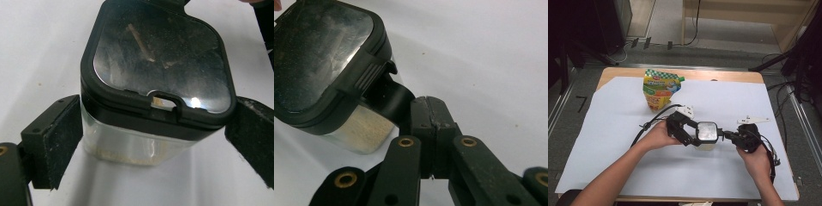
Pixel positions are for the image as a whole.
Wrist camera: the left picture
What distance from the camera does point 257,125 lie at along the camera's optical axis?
77 mm

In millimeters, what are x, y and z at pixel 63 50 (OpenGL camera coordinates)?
(-74, 52, -186)

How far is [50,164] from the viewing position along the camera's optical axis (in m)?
0.068

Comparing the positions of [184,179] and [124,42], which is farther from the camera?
[184,179]

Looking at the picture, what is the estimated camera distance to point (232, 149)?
18.0 centimetres

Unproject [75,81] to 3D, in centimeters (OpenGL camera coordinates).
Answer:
(-5.7, 2.0, -17.2)

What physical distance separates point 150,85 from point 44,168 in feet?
0.171

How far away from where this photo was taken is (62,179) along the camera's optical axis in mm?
130

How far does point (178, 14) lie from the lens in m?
0.097

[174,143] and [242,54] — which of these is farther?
[242,54]

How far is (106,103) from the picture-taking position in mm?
75

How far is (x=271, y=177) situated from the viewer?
0.072 meters

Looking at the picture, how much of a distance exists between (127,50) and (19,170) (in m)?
0.062

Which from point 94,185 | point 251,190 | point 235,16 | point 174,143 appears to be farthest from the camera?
point 235,16

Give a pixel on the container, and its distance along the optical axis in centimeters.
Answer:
(159,64), 8.7 centimeters

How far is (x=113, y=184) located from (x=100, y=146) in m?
0.041

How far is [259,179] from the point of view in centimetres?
17.1
